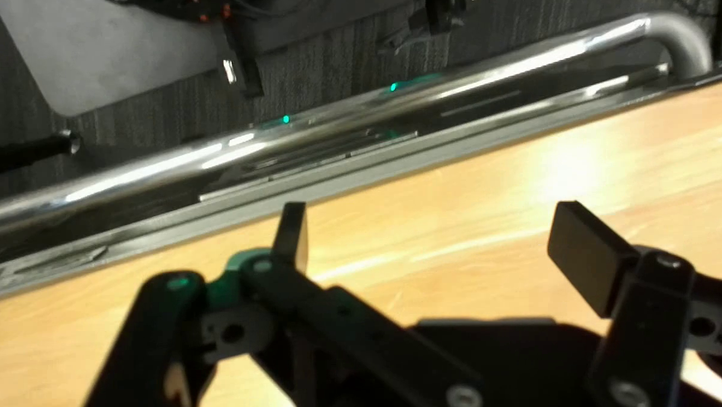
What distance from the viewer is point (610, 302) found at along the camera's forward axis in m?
0.13

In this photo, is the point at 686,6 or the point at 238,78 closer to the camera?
the point at 238,78

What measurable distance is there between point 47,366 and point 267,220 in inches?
7.59

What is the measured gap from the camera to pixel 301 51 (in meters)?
1.05

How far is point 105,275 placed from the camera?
0.30m

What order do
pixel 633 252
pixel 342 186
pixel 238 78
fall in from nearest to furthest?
pixel 633 252 < pixel 342 186 < pixel 238 78

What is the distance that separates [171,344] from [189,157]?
309mm

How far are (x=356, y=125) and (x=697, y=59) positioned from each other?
26.2 cm

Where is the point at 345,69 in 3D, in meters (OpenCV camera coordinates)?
(-0.037, -0.325, 1.068)

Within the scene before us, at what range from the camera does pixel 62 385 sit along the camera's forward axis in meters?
0.32

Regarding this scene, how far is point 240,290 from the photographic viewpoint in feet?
0.35

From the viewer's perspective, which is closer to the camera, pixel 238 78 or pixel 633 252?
pixel 633 252

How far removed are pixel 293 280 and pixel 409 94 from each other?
0.31 metres

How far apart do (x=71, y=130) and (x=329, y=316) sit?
1169 millimetres

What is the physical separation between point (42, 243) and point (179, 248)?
0.14 m

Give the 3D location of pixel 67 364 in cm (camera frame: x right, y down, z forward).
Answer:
(-21.3, 11.6, 31.8)

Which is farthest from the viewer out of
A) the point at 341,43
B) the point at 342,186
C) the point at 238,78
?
the point at 341,43

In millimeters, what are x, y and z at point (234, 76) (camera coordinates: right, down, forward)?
(-117, -117, 406)

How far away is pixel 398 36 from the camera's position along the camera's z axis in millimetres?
1044

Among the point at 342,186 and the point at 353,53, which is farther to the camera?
the point at 353,53

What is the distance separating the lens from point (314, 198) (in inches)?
12.81

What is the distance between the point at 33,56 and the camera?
1.295 feet

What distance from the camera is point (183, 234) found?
0.31m
